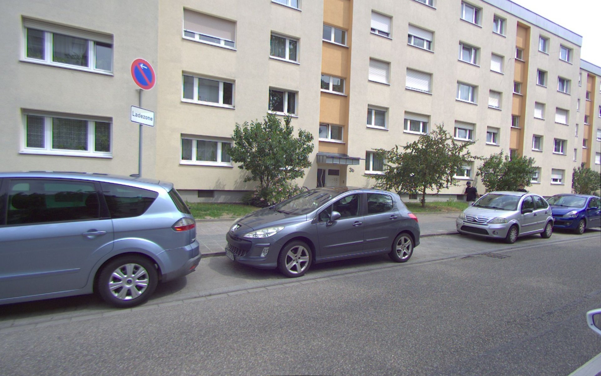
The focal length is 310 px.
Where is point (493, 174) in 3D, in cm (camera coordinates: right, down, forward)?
(1352, -108, 2185)

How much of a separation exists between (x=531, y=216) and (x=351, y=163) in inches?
393

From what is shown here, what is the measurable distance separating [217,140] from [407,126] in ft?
42.2

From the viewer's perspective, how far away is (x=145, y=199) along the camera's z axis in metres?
3.99

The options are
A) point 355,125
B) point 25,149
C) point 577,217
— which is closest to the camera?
point 25,149

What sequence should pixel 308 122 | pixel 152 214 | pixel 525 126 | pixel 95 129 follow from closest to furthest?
1. pixel 152 214
2. pixel 95 129
3. pixel 308 122
4. pixel 525 126

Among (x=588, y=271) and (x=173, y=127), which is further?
(x=173, y=127)

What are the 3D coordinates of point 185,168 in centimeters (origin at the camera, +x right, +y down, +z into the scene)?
(-546, -98, 1438)

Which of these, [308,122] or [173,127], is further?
[308,122]

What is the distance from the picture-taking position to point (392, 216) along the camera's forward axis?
6.38 m

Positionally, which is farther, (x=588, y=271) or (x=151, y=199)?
(x=588, y=271)

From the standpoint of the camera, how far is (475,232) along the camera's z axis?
9507 mm

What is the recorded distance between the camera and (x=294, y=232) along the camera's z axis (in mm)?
5389

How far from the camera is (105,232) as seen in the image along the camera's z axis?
374cm

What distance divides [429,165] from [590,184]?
29039 mm

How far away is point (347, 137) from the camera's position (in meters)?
18.5

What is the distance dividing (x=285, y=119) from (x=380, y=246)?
9.34 m

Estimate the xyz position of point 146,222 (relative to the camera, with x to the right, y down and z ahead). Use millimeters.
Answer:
(-1990, 394, 3927)

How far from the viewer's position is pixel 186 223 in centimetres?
447

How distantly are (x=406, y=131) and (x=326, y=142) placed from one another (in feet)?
20.0

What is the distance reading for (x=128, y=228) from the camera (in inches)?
152

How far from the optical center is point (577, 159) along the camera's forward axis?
3680cm

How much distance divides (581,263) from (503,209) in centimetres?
315
